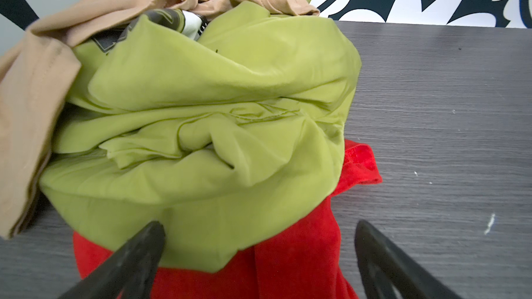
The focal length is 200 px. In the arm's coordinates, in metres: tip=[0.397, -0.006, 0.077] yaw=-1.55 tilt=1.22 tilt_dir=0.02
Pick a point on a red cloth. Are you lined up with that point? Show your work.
Red cloth: at (287, 270)
Going straight down, the gripper lands at: (252, 255)
Gap right in the image ≈ 0.021 m
Gap up in the image ≈ -0.006 m
Image right, in the arm's axes = (cos(yaw), sin(yaw)) = (cos(-1.55), sin(-1.55)) = (0.021, -1.000)
Image up, in the arm's axes = (-sin(yaw), cos(yaw)) = (1.000, 0.021)
Move = gap right × image right + gap up × image up = 0.021 × (0.021, -1.000) + (-0.006) × (1.000, 0.021) = (-0.006, -0.021) m
Target = tip + move = (0.397, -0.006) + (-0.006, -0.021) = (0.391, -0.027) m
Length of the move = √((-0.006)² + (-0.021)²) = 0.022 m
Lined up (within 0.02 m)? 0.022 ≥ 0.02, so no
